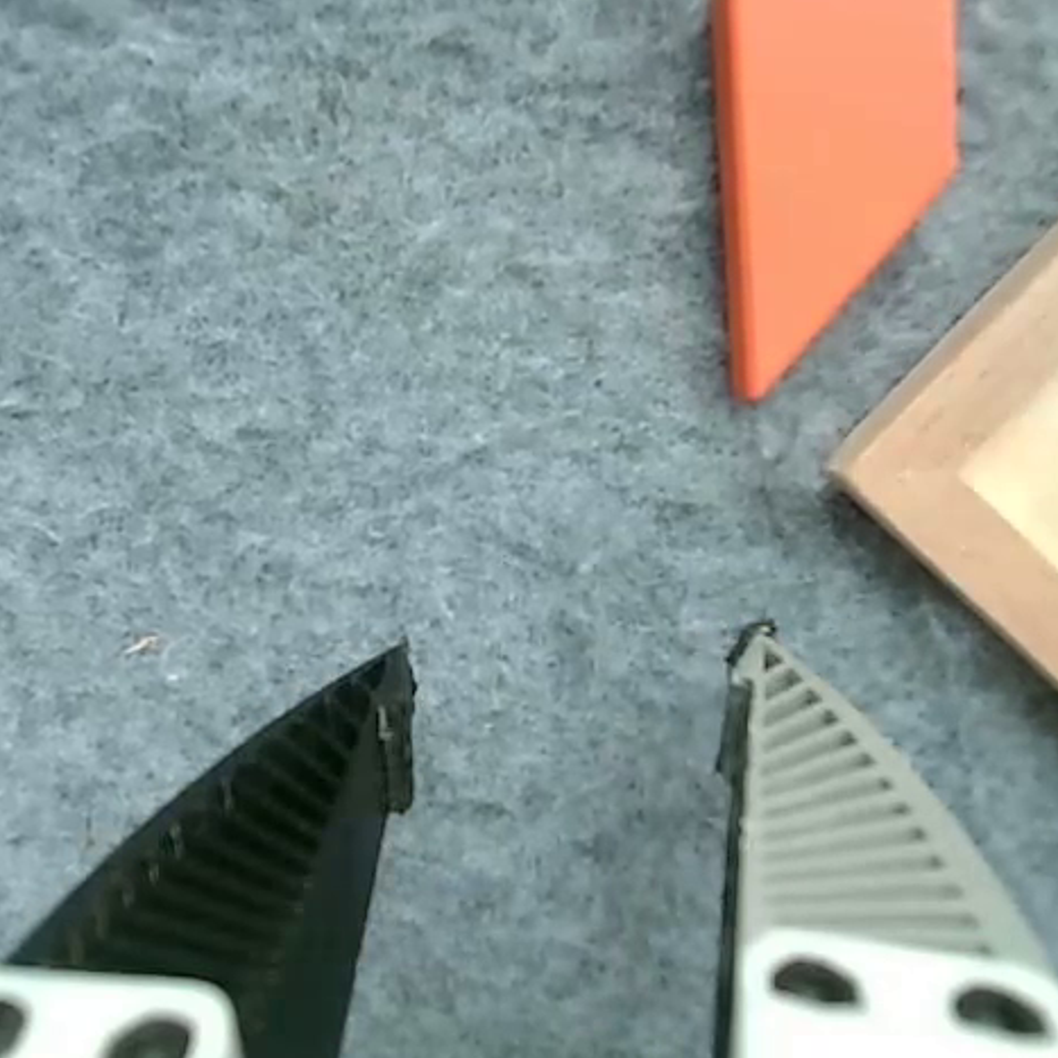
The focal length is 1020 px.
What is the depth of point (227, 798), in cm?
10.0
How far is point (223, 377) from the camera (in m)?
0.13
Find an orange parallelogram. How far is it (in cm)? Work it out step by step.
Pixel: (832, 73)
Edge pixels: (723, 192), (938, 189)
Apparent size = sqrt((938 - 723)**2 + (192 - 189)**2) = 215 px
Actual size ~ 2.4 cm
Depth = focal length * actual size / apparent size = 1020 * 2.4 / 215 = 11.4 cm
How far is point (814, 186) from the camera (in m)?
0.12
